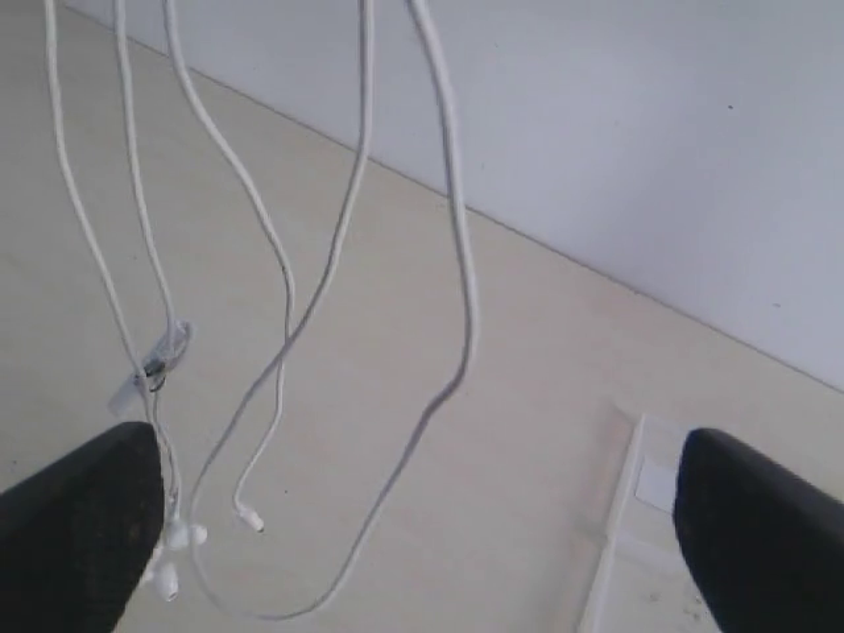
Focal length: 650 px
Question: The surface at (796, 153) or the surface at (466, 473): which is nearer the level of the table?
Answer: the surface at (466, 473)

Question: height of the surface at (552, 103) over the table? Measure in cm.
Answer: roughly 12.3 cm

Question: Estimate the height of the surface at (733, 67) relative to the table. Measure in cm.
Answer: roughly 19.1 cm

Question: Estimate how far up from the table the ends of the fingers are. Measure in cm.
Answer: roughly 24.7 cm

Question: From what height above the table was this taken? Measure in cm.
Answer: roughly 35.3 cm

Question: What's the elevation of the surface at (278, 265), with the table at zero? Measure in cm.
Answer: roughly 0.0 cm

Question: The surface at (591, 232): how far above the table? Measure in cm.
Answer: roughly 3.2 cm

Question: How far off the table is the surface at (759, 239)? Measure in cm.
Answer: roughly 8.8 cm

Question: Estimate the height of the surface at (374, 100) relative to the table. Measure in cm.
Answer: roughly 6.1 cm

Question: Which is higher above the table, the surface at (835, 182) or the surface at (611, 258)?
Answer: the surface at (835, 182)

